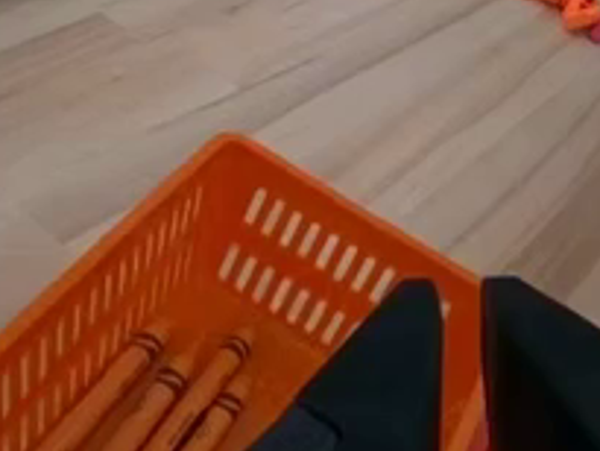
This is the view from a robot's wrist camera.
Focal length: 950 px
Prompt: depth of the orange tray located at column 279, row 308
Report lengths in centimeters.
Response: Maybe 33.0 cm.

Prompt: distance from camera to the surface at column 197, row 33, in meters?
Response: Looks like 0.445 m.

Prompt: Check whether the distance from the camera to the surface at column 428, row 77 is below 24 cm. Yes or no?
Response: No

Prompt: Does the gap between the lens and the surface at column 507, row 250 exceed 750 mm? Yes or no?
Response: No

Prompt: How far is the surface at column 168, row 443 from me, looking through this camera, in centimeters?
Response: 28.7 cm or so.

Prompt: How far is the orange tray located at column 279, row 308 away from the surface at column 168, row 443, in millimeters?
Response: Roughly 63 mm in a straight line.

